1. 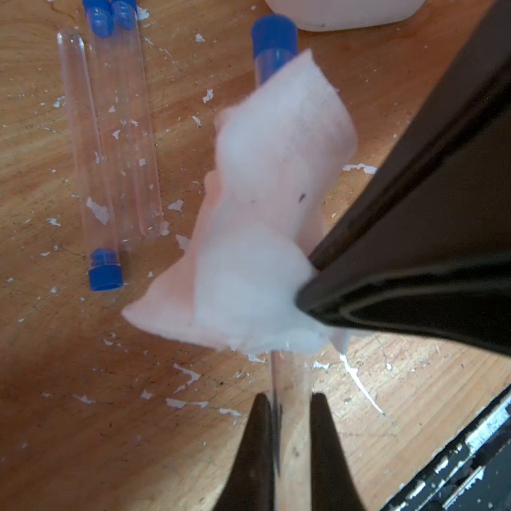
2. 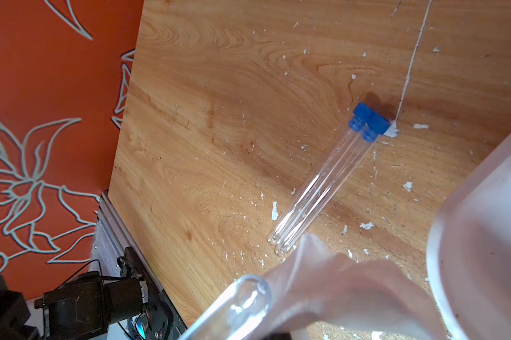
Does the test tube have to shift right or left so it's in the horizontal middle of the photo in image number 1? right
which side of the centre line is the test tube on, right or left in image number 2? right
